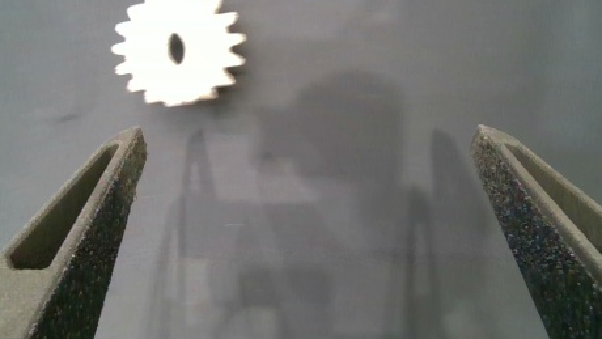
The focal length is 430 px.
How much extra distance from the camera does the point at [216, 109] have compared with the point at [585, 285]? 0.098 meters
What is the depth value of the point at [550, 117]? 0.173 meters
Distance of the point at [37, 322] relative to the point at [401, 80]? 0.149 meters
